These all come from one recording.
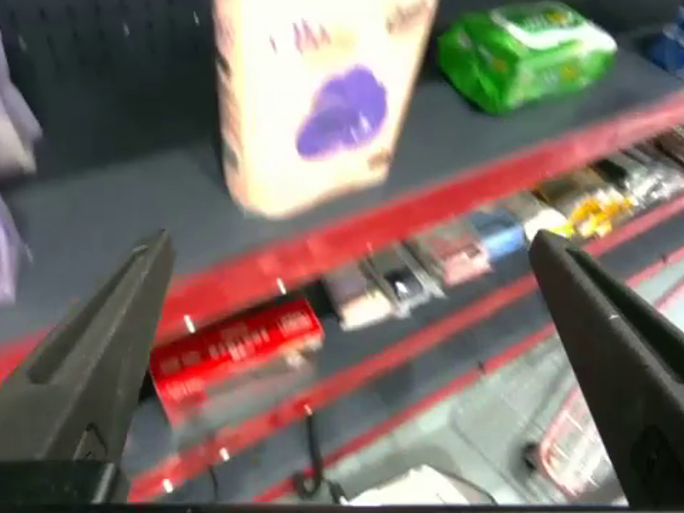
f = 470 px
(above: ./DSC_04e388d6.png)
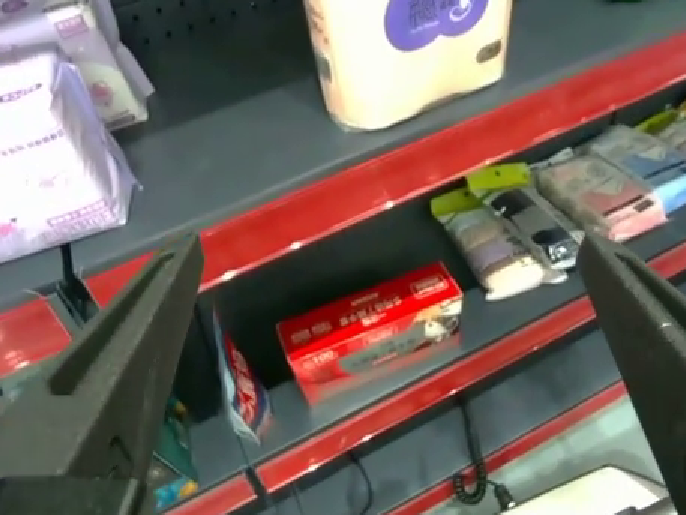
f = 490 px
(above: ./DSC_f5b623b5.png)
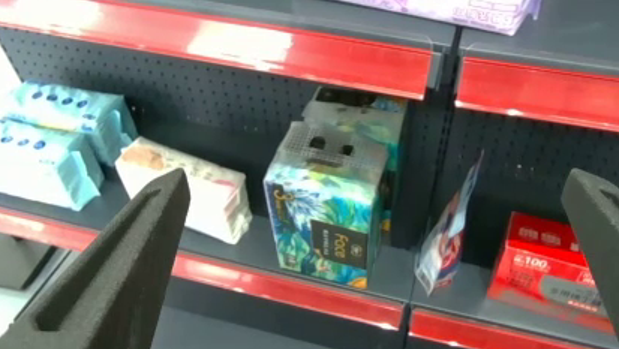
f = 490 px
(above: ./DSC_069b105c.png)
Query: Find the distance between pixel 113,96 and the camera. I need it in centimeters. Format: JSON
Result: {"estimate_cm": 85.4}
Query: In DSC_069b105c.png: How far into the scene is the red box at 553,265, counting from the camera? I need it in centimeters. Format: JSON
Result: {"estimate_cm": 56.8}
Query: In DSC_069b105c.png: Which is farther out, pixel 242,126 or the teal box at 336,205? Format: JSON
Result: {"estimate": "pixel 242,126"}
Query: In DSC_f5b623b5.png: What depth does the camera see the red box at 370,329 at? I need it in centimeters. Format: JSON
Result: {"estimate_cm": 59.4}
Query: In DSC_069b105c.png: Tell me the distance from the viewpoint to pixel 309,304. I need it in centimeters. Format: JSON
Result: {"estimate_cm": 68.3}
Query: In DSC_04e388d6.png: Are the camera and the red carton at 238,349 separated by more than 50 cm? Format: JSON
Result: {"estimate": true}
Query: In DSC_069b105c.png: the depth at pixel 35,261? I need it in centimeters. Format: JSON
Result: {"estimate_cm": 136.7}
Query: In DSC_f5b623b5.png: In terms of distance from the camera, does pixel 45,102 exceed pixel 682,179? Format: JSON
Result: {"estimate": false}
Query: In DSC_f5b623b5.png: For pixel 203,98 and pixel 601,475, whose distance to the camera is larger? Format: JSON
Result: {"estimate": "pixel 601,475"}
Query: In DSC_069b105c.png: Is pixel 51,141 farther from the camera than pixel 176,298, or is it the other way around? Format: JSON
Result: {"estimate": "pixel 176,298"}
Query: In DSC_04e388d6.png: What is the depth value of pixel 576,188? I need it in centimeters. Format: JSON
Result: {"estimate_cm": 102.4}
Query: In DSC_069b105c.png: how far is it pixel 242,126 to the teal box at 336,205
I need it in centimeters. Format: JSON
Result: {"estimate_cm": 38.4}
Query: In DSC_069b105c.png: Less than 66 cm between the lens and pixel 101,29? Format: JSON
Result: {"estimate": true}
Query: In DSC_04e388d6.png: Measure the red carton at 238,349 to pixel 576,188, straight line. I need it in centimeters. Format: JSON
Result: {"estimate_cm": 80.8}
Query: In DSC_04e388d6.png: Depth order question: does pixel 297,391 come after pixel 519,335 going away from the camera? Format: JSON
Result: {"estimate": false}
